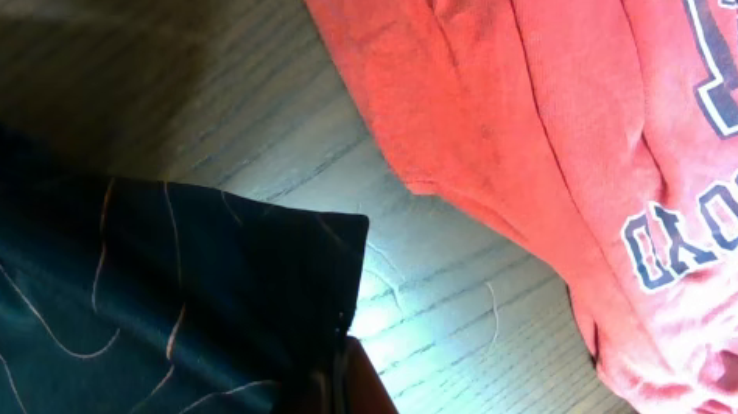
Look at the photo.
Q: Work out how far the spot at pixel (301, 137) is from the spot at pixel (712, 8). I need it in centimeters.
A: ~14.5 cm
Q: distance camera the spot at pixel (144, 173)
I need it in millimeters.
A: Around 152 mm.
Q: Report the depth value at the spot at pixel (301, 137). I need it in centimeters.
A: 16.3 cm or so.
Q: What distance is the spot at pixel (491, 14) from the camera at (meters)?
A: About 0.155 m.
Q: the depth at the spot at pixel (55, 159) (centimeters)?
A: The depth is 14.2 cm.
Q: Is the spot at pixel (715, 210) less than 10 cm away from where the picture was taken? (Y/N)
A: N
